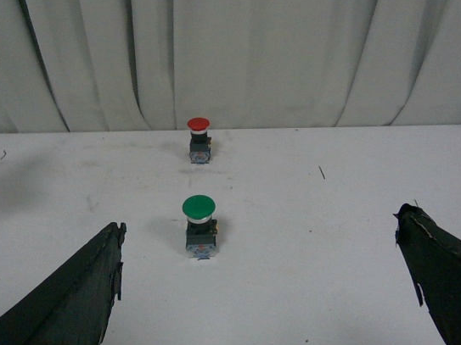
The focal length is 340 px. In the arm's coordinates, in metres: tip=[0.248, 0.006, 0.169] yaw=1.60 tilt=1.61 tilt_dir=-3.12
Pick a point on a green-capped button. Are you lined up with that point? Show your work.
Green-capped button: pixel (199, 230)
Where the gripper would land if lowered straight down: below the picture
Gap right in the picture ~ -0.034 m
Gap up in the picture ~ 0.230 m
Picture right, in the arm's axes = (cos(yaw), sin(yaw)) = (cos(1.60), sin(1.60)) = (-0.029, 1.000)
Picture up, in the arm's axes = (-sin(yaw), cos(yaw)) = (-1.000, -0.029)
Move = gap right * picture right + gap up * picture up = -0.034 * (-0.029, 1.000) + 0.230 * (-1.000, -0.029) = (-0.229, -0.041) m
Goal = tip + move = (0.248, 0.006) + (-0.229, -0.041) = (0.019, -0.035) m
Length of the move = sqrt((-0.229)**2 + (-0.041)**2) = 0.233 m
Lined up (within 0.02 m)? 0.233 >= 0.02, so no
